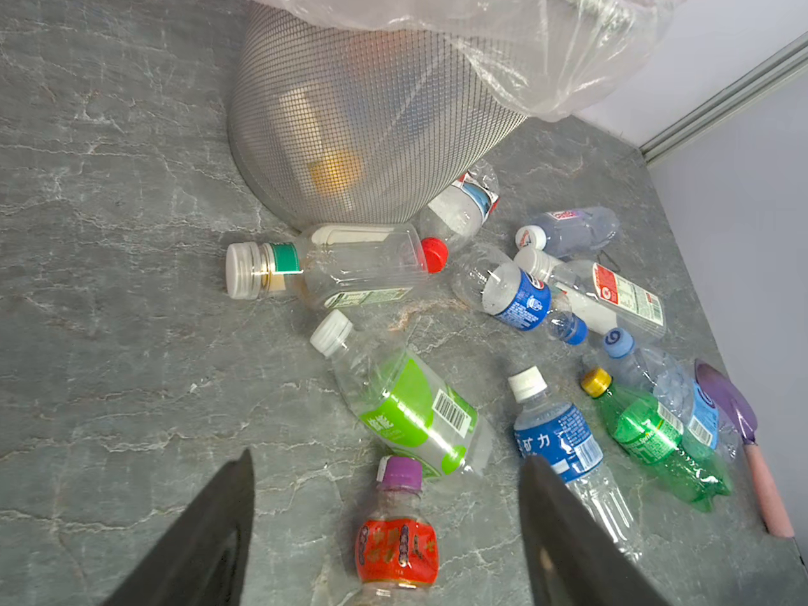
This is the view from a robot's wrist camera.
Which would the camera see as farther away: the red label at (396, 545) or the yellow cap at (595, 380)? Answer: the yellow cap
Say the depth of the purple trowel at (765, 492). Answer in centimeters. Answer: approx. 55.6cm
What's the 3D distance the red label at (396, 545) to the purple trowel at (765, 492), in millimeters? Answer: approx. 577mm
